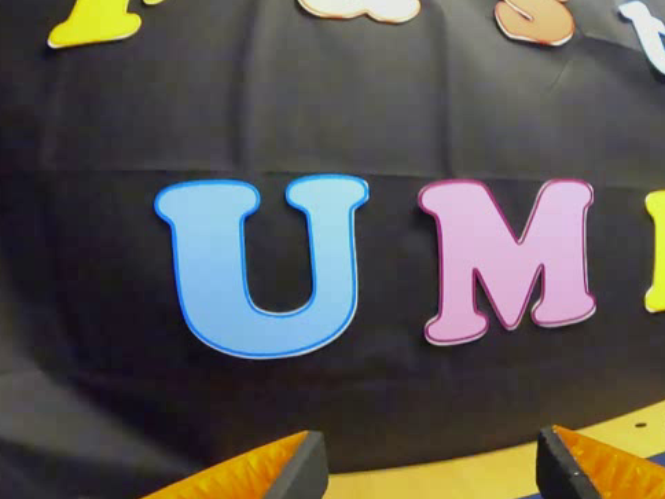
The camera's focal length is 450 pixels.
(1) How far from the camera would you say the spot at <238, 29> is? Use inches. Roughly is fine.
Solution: Around 25 in.
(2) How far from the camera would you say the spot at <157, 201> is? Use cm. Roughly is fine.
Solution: About 63 cm.
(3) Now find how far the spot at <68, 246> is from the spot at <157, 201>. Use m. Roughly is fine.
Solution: Estimated: 0.18 m.
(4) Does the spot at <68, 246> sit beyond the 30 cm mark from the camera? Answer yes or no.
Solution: Yes.
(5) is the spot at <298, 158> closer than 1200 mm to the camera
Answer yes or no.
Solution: Yes.
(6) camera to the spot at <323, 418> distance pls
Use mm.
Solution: The spot at <323, 418> sits about 688 mm away.
